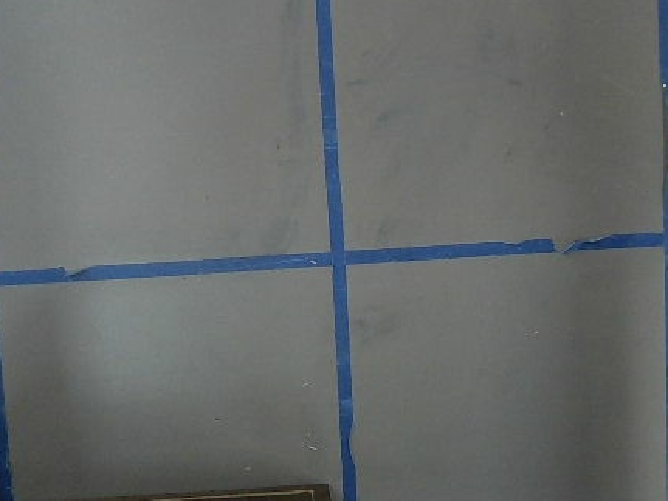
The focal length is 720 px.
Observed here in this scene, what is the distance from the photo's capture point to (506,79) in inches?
19.91

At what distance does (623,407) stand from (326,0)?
357 millimetres

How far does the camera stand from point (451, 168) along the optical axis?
0.506m

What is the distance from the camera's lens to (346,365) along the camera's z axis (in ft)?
1.664

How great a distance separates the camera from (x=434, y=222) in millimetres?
507

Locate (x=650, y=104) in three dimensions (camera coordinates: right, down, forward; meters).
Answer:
(0.223, -0.103, 0.510)

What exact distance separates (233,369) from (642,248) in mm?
304

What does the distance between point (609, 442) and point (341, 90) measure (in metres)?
0.318

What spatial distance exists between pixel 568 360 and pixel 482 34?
23.8 centimetres

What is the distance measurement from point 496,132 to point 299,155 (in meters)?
0.139

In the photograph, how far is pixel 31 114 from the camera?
49.6cm

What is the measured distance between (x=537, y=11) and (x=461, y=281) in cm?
19.4

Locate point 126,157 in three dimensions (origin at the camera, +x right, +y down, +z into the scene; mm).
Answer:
(-143, -64, 499)

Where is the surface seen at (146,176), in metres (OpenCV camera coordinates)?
(-0.130, -0.051, 0.499)

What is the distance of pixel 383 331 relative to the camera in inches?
19.98

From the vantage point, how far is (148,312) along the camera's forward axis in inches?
19.78

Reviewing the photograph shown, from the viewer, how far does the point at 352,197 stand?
0.504 m

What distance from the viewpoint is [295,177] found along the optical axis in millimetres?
503
